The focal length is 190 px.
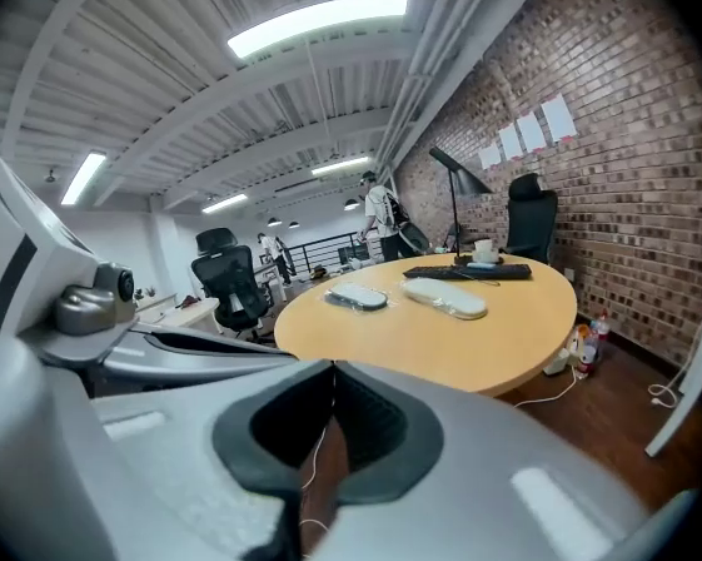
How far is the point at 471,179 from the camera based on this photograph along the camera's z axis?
0.62m

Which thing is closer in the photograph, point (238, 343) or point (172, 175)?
point (238, 343)

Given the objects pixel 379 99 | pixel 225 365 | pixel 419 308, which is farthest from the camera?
pixel 379 99

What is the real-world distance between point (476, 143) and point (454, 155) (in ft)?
1.63

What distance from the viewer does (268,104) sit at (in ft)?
5.91

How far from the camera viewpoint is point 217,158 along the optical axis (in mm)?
2606

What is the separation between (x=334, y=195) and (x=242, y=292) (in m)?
4.01

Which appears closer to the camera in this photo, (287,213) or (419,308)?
(419,308)

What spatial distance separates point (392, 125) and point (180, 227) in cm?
516.6

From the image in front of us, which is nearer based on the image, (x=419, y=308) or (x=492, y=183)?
(x=419, y=308)

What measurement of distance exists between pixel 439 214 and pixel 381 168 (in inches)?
107.56

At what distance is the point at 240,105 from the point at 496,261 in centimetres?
310.2

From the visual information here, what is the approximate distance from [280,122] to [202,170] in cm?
189.8

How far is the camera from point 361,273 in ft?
3.42

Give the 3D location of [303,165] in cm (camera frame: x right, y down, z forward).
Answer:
(-117.5, -290.5, 418.6)

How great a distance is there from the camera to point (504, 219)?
5.378ft

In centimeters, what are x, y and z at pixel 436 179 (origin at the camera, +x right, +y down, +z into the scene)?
(146.1, -166.8, 280.6)

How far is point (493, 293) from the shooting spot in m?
0.45

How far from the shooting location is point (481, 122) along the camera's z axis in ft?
4.54

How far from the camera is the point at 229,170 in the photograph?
9.005 feet

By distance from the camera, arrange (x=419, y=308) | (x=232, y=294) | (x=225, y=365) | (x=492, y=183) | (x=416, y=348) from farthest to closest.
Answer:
(x=492, y=183) → (x=232, y=294) → (x=419, y=308) → (x=416, y=348) → (x=225, y=365)

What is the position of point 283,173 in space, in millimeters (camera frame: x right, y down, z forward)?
(-1734, -2786, 4265)

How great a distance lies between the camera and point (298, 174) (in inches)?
170.48
